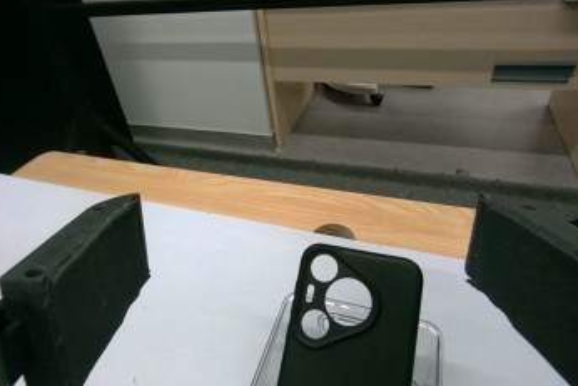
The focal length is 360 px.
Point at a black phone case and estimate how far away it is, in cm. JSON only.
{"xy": [363, 355], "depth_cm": 21.2}
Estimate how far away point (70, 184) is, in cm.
55.9
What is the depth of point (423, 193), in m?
1.35
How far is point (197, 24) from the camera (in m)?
1.40
